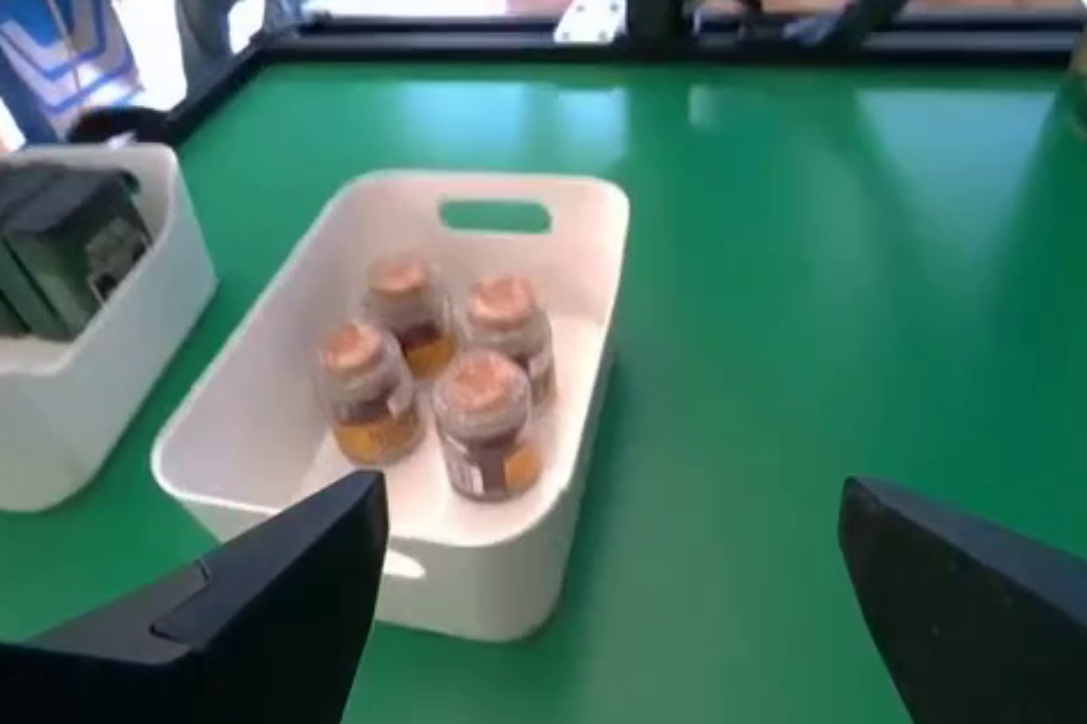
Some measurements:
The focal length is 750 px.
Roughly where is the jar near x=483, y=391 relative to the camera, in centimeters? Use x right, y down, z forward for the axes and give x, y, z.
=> (-1.7, 0.4, 28.4)
